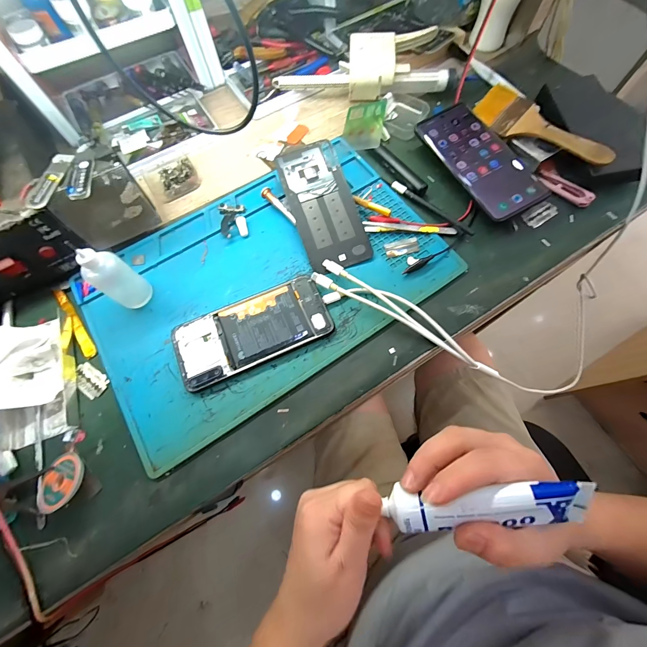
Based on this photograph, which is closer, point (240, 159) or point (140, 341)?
point (140, 341)

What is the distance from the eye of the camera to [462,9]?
447 mm

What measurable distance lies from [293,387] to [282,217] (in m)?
0.20

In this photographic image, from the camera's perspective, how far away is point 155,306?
33.2 centimetres

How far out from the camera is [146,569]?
85.2 cm

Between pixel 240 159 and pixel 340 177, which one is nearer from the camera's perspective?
pixel 340 177

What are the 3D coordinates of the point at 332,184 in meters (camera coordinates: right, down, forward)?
(0.010, -0.161, 0.351)

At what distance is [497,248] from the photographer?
342 millimetres

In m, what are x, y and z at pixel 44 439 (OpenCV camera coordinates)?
(-0.262, 0.109, 0.286)

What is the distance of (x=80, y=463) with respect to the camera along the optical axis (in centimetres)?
26.7

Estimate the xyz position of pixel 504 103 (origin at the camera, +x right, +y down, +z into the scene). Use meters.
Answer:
(0.228, -0.277, 0.383)

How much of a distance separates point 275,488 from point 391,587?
0.70m

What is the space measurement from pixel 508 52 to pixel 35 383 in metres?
0.75

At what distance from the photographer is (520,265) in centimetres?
33.4

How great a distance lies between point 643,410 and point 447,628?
934 mm

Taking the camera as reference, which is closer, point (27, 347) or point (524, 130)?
point (27, 347)

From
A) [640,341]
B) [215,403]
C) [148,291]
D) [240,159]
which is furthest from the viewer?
[640,341]

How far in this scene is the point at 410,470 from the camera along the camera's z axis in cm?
20.5

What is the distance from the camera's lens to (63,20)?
345 mm

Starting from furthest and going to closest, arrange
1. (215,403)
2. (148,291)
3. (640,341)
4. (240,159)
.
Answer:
(640,341) > (240,159) > (148,291) > (215,403)

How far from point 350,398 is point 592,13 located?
1273 mm

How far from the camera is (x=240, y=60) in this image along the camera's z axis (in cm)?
45.1

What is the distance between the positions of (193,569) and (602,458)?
4.034 ft
